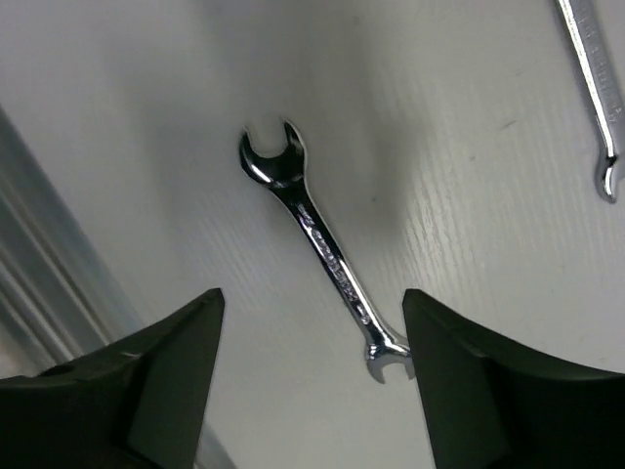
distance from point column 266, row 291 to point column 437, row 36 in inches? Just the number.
5.5
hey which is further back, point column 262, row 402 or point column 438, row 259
point column 262, row 402
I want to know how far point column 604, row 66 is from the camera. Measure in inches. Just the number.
6.1
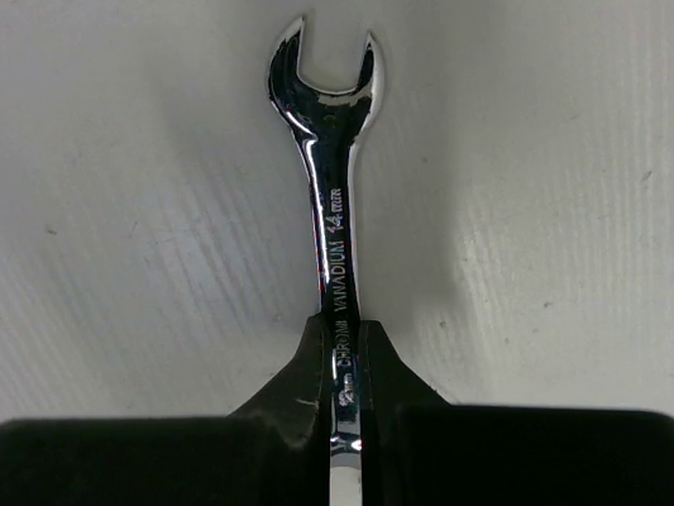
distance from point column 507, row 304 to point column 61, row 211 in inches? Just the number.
5.2
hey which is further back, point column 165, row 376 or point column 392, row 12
point column 165, row 376
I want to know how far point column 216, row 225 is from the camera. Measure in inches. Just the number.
5.5
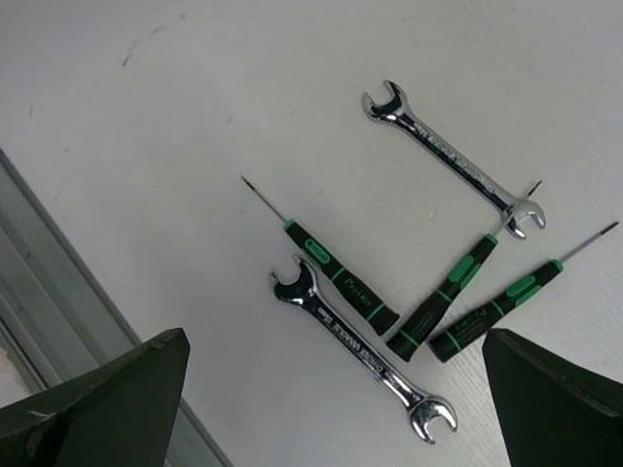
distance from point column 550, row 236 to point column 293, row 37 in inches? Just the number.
9.0
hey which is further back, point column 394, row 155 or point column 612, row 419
point column 394, row 155
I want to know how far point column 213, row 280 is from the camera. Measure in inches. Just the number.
13.7
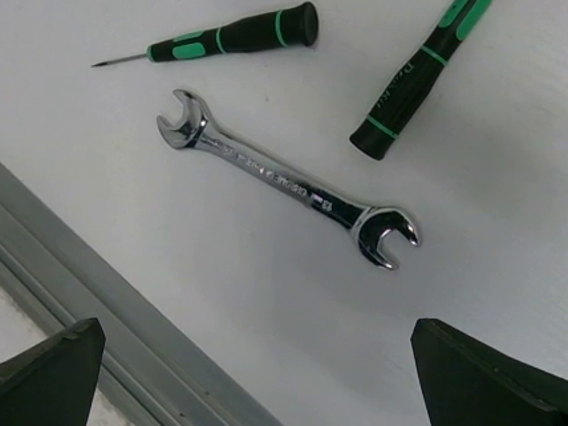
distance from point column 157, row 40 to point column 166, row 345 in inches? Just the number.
7.1
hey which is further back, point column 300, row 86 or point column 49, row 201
point column 49, row 201
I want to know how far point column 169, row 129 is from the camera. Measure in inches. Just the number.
11.6
